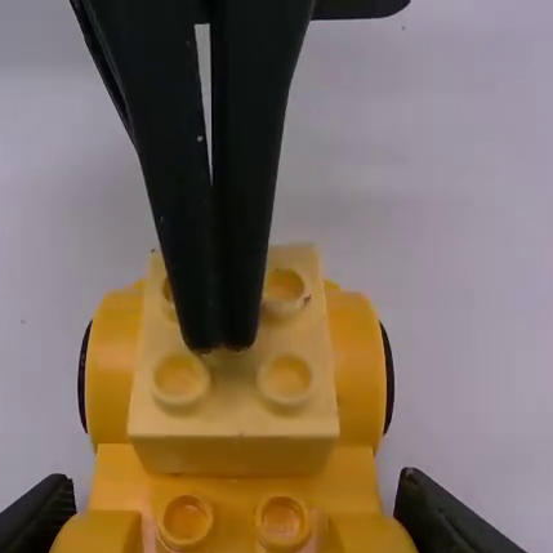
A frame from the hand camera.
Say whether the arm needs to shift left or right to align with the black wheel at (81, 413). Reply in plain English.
Aligning the TCP with the black wheel at (81, 413) requires a shift to the left.
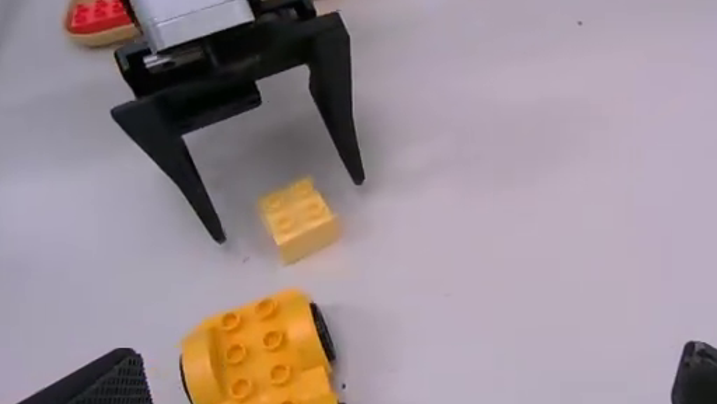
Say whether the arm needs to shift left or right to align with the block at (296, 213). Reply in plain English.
Aligning the TCP with the block at (296, 213) requires a shift to the left.
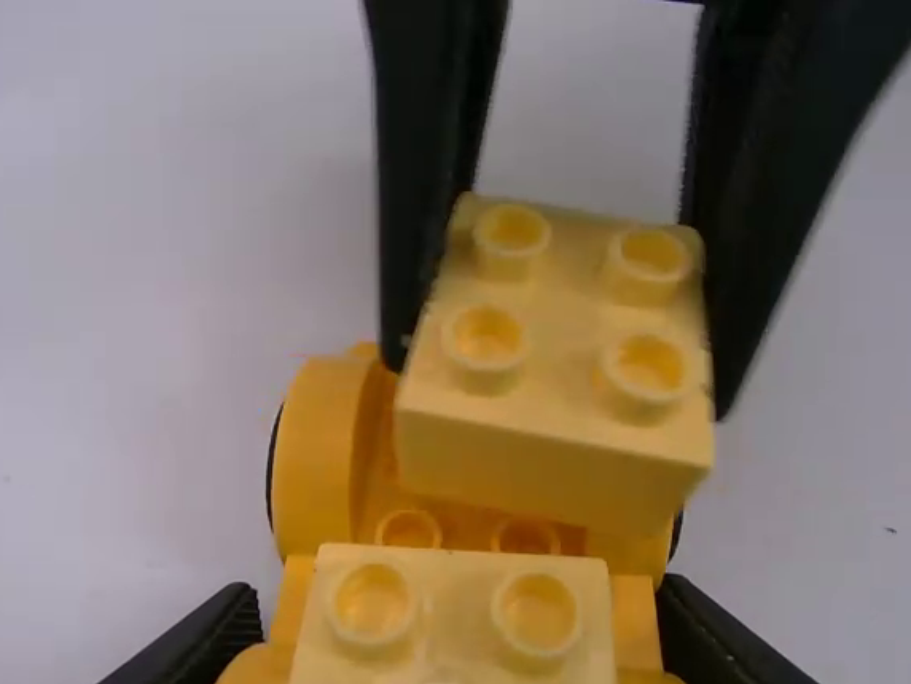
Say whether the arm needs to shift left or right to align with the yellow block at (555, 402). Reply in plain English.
Aligning the TCP with the yellow block at (555, 402) requires a shift to the right.
